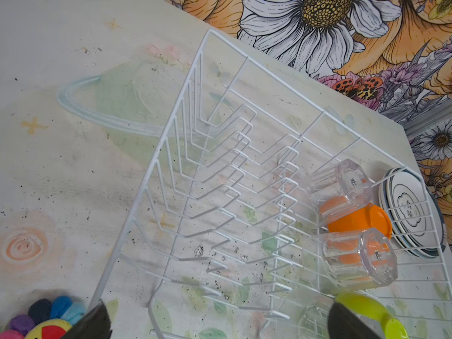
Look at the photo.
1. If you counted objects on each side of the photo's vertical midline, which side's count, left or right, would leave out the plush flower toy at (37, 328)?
right
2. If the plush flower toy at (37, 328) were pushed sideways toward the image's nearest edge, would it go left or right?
left
